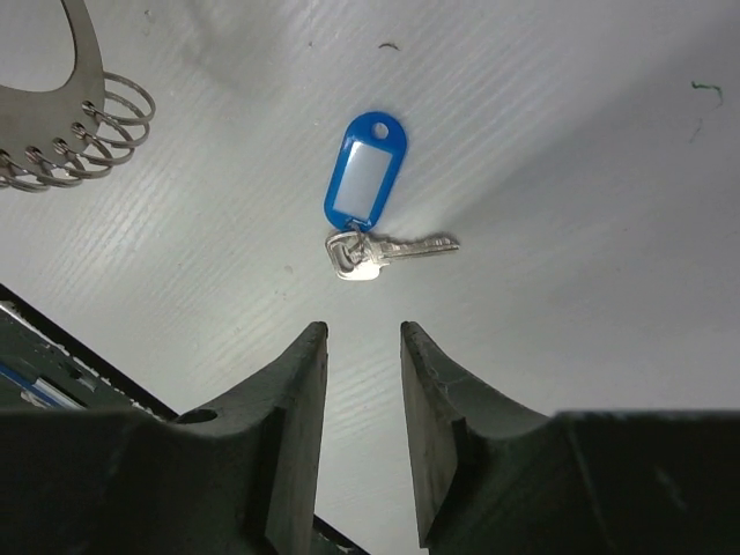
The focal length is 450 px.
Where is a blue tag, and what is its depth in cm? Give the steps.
Position in the image: (374, 145)
Endpoints: (336, 162), (393, 182)
Apparent size = √((393 − 336)² + (182 − 162)²) = 60 px
Real size ≈ 2.1 cm
Depth = focal length × real size / apparent size = 450 × 2.1 / 60 = 15.8 cm
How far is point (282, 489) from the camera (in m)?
0.066
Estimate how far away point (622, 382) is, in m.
0.190
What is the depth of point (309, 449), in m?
0.097
